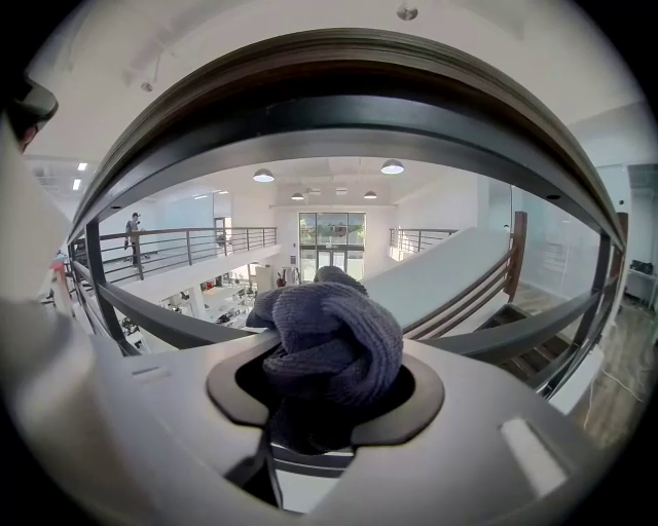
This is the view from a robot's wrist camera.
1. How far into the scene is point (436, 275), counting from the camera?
1.22 m
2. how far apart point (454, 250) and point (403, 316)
0.77 m
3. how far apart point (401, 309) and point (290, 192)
5.65 m
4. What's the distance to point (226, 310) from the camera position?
3.46 m
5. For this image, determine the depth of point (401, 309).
1.30 m
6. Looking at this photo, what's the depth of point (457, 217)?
2.15 m
